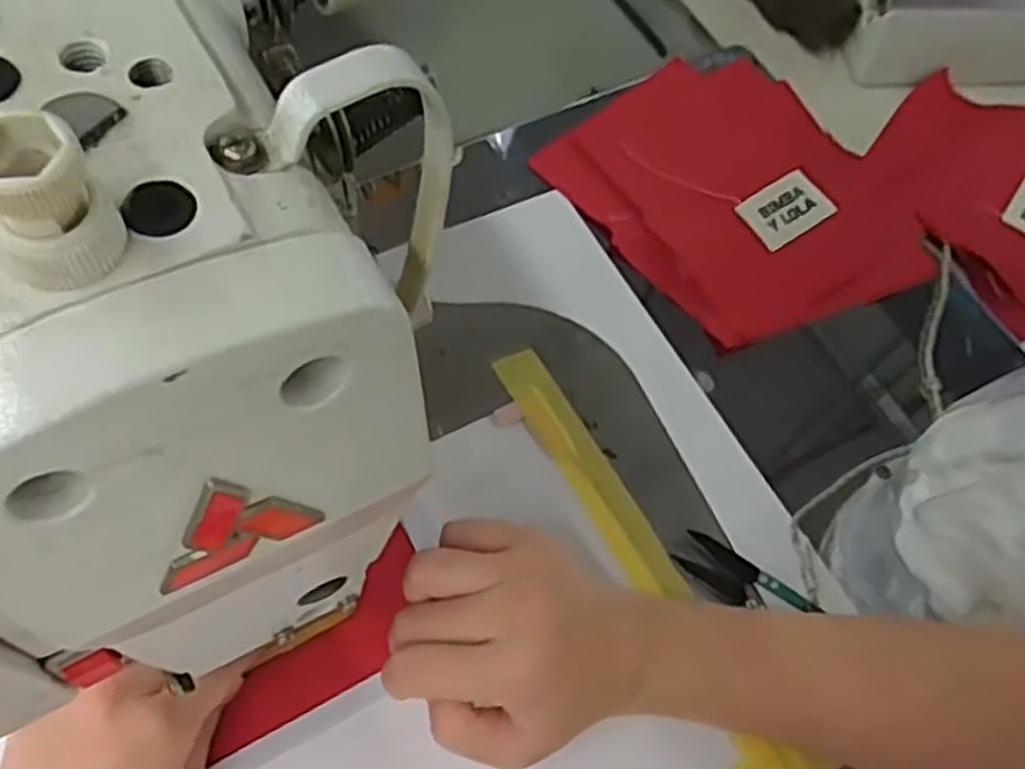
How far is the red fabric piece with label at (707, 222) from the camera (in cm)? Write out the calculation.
Opposite edges: (650, 76), (881, 299)
Real size ~ 18.6 cm
Size in pixels = sqrt((881 - 650)**2 + (299 - 76)**2) = 321 px
Focal length ~ 850 px
Distance from the camera = focal length * real size / size in pixels = 850 * 18.6 / 321 = 49.3 cm
